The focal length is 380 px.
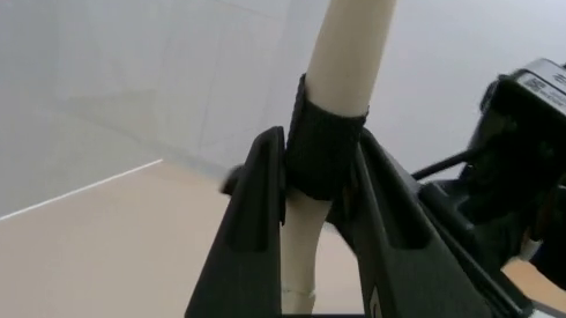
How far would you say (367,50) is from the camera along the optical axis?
3.59 inches

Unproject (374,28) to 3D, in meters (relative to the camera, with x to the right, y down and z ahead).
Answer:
(0.022, -0.031, 0.090)

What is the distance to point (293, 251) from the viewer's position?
122 mm

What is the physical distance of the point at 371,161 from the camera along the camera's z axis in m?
0.103

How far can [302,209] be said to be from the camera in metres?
0.113

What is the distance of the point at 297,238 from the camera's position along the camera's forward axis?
11.9 cm

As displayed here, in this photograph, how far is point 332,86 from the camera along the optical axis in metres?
0.094

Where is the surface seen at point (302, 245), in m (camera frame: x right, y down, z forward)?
(0.006, 0.028, 0.121)

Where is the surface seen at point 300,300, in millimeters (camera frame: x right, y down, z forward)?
(6, 49, 131)

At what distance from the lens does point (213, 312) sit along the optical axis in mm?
66

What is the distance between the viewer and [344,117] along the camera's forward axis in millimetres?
97

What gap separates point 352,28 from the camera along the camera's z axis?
0.089 metres
